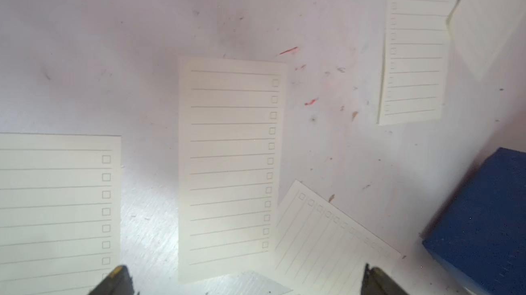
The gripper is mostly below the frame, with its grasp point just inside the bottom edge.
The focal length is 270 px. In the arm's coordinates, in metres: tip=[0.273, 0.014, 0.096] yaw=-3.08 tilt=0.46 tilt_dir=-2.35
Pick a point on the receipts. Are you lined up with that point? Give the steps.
Receipts: at (228, 168)
Going straight down, the gripper lands at: (198, 190)
Offset right in the image ≈ 0.021 m
Offset up in the image ≈ 0.013 m
Image right, in the arm's axes = (cos(yaw), sin(yaw)) = (cos(-3.08), sin(-3.08)) = (-0.998, -0.062)
Image up, in the arm's axes = (-sin(yaw), cos(yaw)) = (0.062, -0.998)
Move = offset right · image right + offset up · image up = 0.021 · (-0.998, -0.062) + 0.013 · (0.062, -0.998) = (-0.020, -0.014) m
Goal = tip + move = (0.273, 0.014) + (-0.020, -0.014) = (0.253, 0.000) m
Length of the move = √((-0.020)² + (-0.014)²) = 0.024 m
Lined up (within 0.02 m)? 0.024 ≥ 0.02, so no
